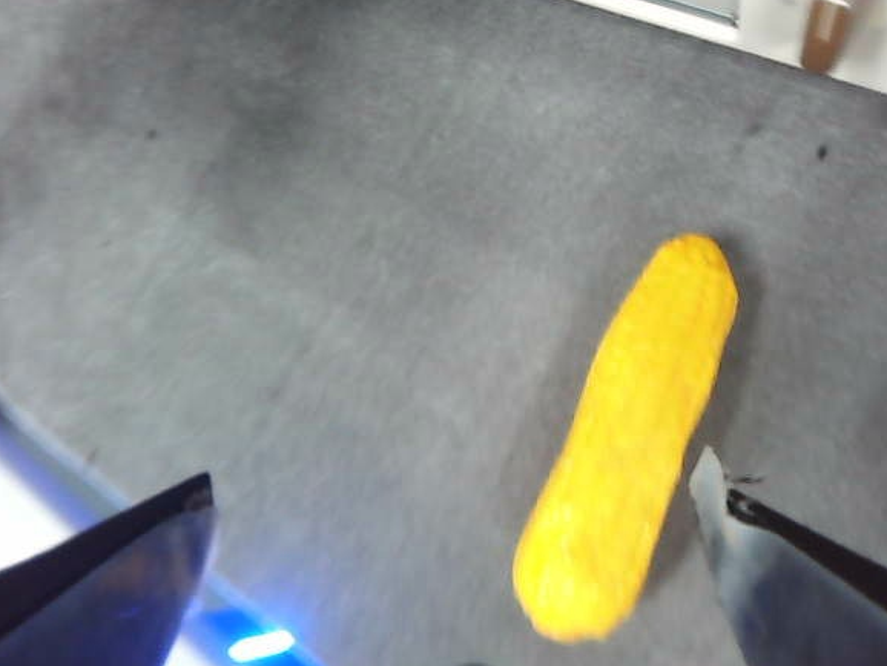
Prompt: left or right to line up w/ the corn at column 629, row 435? Tell me briefly.
Response: I'm going with right.

Prompt: What forward advance puts the fingertips level with the corn at column 629, row 435? Tell me briefly.
Response: 3.0 inches ahead.

